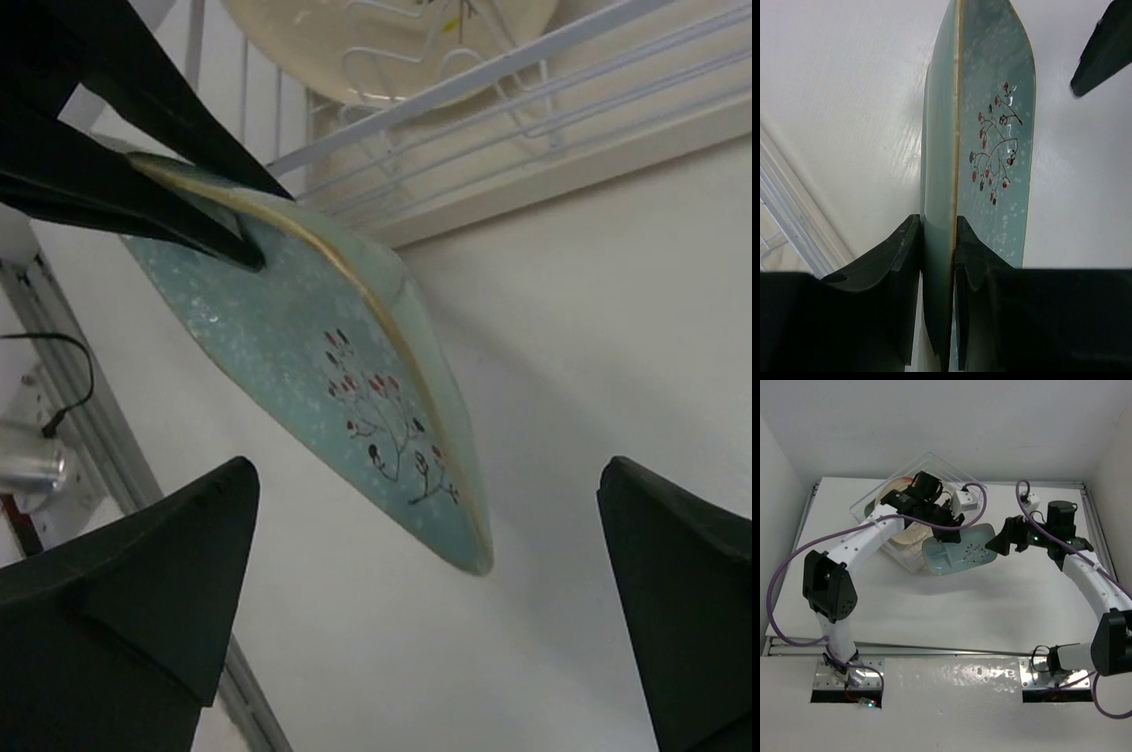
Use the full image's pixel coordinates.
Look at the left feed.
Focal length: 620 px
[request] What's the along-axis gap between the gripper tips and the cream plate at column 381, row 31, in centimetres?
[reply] Approx. 31.1 centimetres.
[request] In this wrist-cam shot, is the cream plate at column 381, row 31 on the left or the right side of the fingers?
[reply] Left.
